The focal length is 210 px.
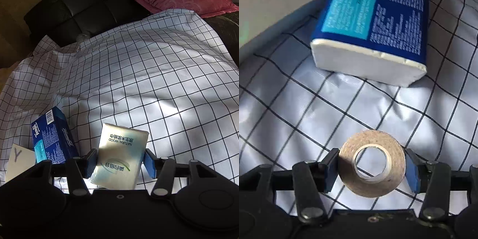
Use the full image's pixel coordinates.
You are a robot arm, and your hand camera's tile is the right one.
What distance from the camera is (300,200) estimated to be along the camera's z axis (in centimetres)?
7.0

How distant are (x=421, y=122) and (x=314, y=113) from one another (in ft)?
0.352

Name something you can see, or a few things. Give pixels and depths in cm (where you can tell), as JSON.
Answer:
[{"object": "blue Tempo tissue pack", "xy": [377, 21], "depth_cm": 15.8}, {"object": "beige tape roll", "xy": [372, 179]}]

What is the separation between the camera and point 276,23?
173mm

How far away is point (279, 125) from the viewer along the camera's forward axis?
196mm

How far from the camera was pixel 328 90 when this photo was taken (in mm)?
207

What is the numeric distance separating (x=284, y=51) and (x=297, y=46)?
1.7cm

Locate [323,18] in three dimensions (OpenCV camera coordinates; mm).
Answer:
(-30, -84, 158)

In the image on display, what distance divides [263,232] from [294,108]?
0.163 m

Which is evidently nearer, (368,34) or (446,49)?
(368,34)

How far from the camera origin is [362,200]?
19.4cm

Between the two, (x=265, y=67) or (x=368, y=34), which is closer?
(x=368, y=34)

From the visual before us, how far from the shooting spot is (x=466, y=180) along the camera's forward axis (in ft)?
0.294

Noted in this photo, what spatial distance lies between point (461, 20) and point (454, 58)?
7.0 centimetres

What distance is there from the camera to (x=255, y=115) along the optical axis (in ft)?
0.603

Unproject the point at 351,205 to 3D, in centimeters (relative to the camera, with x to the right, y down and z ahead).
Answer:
(-0.8, 8.5, 19.3)

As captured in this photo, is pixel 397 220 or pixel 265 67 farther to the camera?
pixel 265 67

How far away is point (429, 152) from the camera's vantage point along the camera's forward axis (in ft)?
0.664
